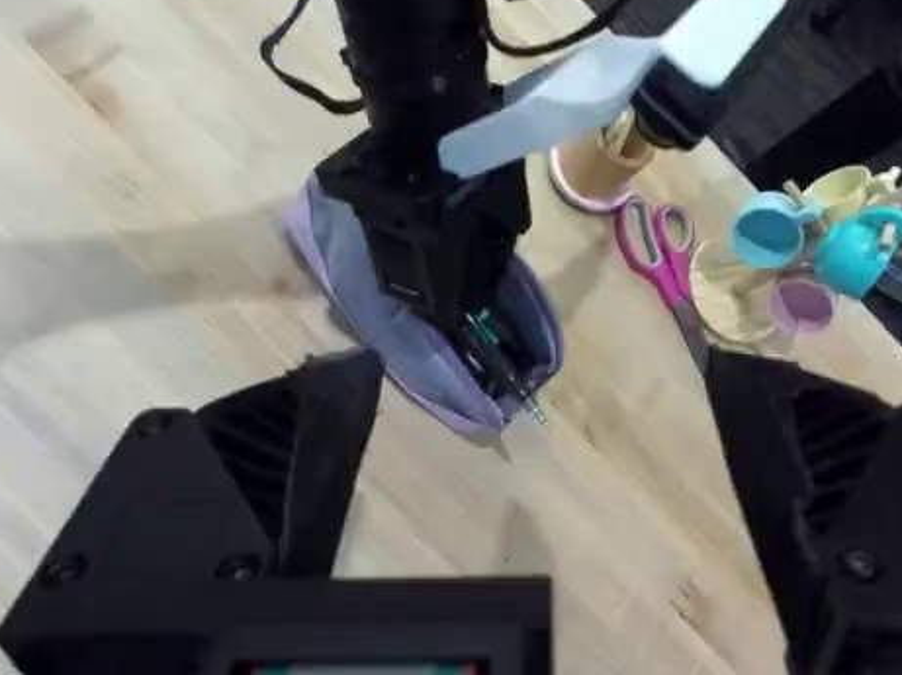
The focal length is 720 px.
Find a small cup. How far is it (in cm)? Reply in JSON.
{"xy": [769, 235], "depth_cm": 56.3}
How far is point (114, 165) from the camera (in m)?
0.483
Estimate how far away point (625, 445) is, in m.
0.566
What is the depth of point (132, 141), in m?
0.492
